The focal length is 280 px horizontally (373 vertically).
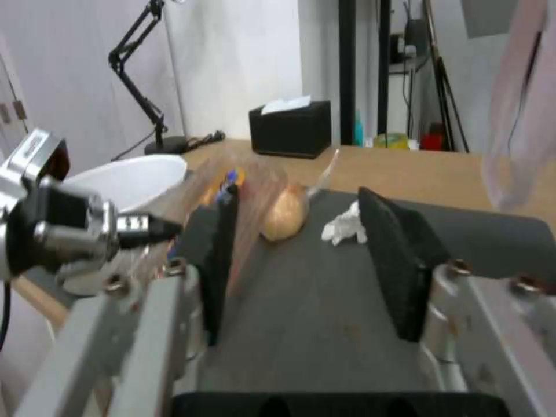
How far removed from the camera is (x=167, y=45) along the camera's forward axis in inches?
41.16

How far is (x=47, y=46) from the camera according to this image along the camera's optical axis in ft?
3.249

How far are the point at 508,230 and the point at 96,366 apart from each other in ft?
1.640

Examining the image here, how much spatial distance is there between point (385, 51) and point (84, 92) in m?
1.341

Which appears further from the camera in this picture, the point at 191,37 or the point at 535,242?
the point at 191,37

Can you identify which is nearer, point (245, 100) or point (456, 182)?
point (456, 182)

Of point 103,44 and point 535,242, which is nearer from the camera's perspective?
point 535,242

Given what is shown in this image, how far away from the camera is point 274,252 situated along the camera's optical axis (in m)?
0.423

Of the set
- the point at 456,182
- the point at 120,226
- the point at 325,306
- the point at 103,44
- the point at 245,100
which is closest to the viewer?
the point at 120,226

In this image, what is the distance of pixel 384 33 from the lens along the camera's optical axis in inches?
51.61

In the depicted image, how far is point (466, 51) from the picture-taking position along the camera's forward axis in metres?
2.400

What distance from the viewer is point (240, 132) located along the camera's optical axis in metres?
1.009

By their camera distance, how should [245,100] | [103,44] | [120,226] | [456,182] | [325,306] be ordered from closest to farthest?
[120,226], [325,306], [456,182], [245,100], [103,44]

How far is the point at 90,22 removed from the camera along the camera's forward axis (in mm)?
1139

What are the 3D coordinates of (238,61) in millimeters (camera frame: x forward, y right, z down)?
(927, -132, -361)

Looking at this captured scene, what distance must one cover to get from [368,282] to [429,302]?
0.906ft

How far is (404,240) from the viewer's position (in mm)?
94

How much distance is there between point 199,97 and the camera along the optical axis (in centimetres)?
106.0

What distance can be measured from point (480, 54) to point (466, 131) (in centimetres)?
49.8

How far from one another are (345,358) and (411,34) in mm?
2420

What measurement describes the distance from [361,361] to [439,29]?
2851mm

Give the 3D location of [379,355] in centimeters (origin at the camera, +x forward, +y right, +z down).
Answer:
(27.0, 9.7, 10.8)

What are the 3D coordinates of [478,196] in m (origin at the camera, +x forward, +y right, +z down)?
(0.488, 0.351, -0.014)
